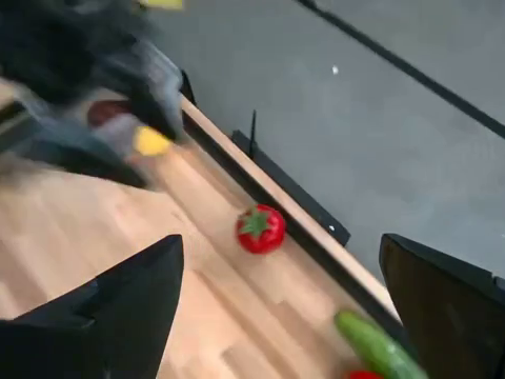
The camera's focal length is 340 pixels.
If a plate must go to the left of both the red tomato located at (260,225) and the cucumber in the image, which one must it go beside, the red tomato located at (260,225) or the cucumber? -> The red tomato.
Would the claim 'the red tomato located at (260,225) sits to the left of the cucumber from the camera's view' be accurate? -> Yes.
